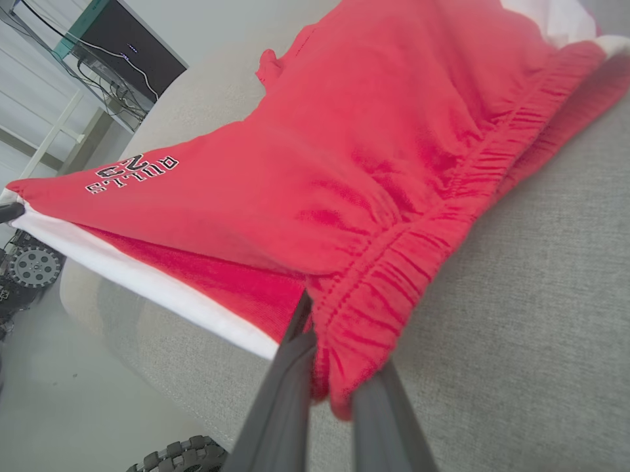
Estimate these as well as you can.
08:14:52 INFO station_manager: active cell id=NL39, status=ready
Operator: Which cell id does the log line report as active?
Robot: NL39
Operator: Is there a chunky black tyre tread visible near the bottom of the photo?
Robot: Yes, there is.
Operator: I'd like to know which is nearer the camera: the spot at (117, 325) or the garment at (369, 150).
Robot: garment at (369, 150)
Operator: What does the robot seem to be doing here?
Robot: It seems to be handling a piece of clothing, perhaps to spread it out or fold it.
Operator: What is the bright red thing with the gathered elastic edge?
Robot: It is a soft garment that looks like a pair of trousers with white trim.
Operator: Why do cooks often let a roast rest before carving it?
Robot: Resting helps the meat hold on to its juices when it is cut.
Operator: How far does the spot at (35, 27) lie from the point of view of this shot? Report lengths in cm. Leave out the unit.
Robot: 132.3
